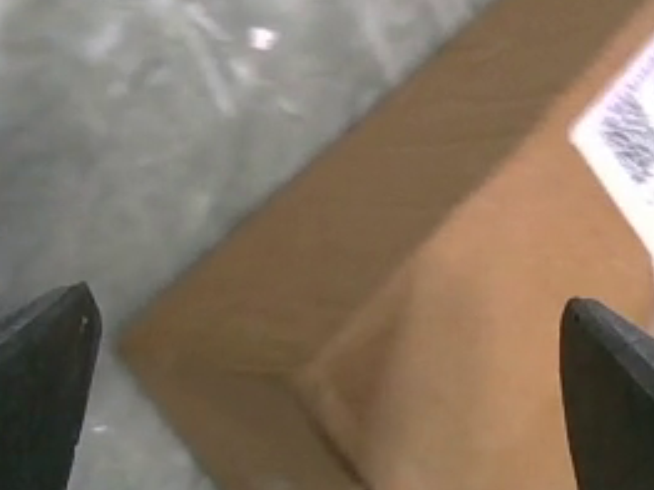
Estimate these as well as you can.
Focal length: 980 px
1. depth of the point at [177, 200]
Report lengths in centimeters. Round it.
24
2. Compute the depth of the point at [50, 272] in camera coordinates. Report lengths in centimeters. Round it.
22
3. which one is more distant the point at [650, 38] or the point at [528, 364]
point at [650, 38]
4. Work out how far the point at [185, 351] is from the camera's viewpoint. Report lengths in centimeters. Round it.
20
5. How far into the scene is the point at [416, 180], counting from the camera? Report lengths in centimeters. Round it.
21
